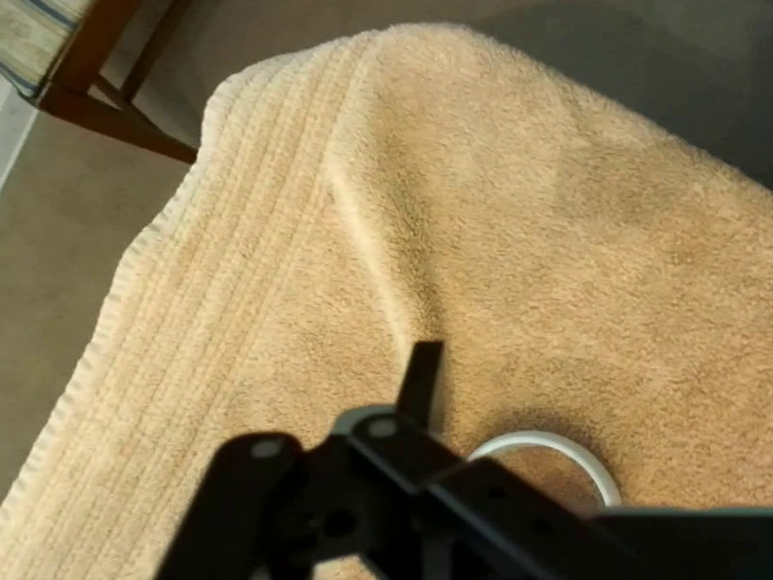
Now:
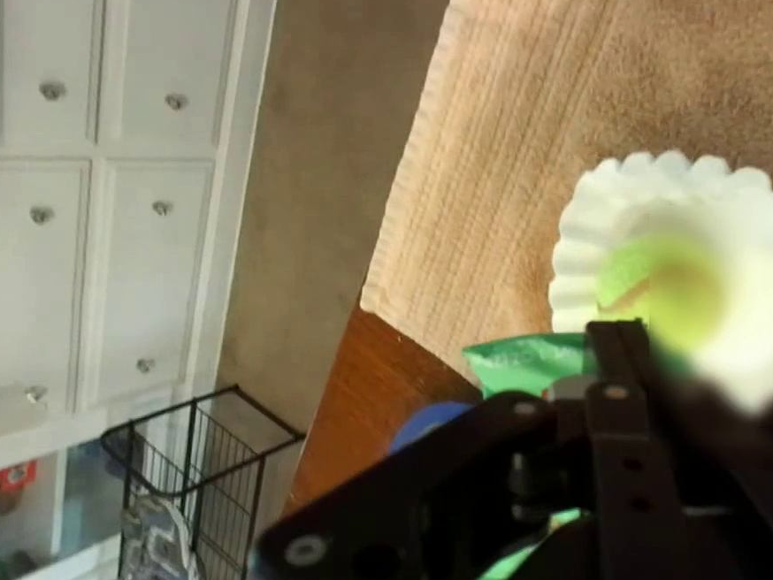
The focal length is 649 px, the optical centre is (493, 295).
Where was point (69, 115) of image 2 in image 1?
out of view
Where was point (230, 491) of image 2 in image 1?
out of view
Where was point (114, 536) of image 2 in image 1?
out of view
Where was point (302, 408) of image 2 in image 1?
out of view
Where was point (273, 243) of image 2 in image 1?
out of view
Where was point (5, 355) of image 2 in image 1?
out of view
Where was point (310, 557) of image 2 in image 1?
on the gripper
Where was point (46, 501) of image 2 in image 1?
out of view
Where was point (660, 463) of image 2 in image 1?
on the gripper
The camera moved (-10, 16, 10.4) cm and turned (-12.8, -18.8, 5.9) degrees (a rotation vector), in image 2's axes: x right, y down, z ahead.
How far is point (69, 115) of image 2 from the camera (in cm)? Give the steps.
Same point in image 1: out of view, so can't triangulate
Estimated depth ≈ 129.8 cm
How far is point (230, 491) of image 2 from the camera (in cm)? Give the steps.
Same point in image 1: out of view, so can't triangulate
Estimated depth ≈ 184.4 cm
